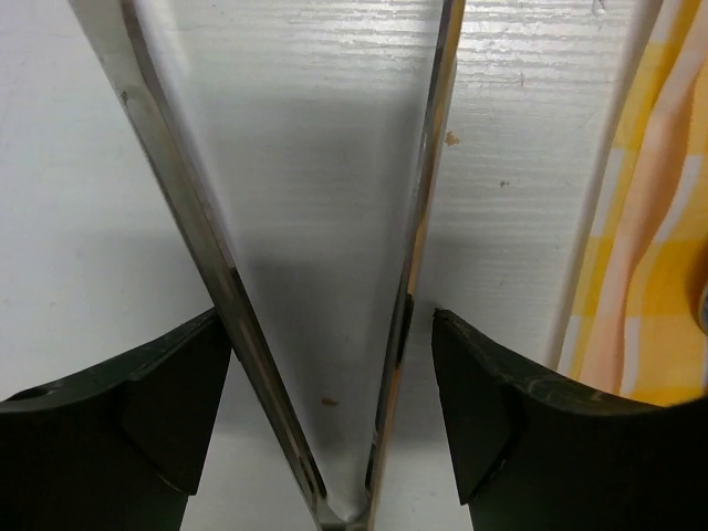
What's the depth of the spot at pixel x=453, y=23 in this frame in centimetres? Round it.
Answer: 12 centimeters
Please tell me the depth of the spot at pixel x=236, y=272 as seen from the camera. [centimetres] Round it.
Answer: 15 centimeters
Determine the distance from the spot at pixel x=236, y=272 to the spot at pixel x=219, y=387. [centimetres] Round it.
Answer: 4 centimeters
Length of the straight line joining the spot at pixel x=453, y=23 and the spot at pixel x=534, y=423 in centimetres? Round it.
Answer: 10 centimeters
Guess how far the spot at pixel x=219, y=387 is from the lens. [centimetres] Round it.
Answer: 14 centimeters
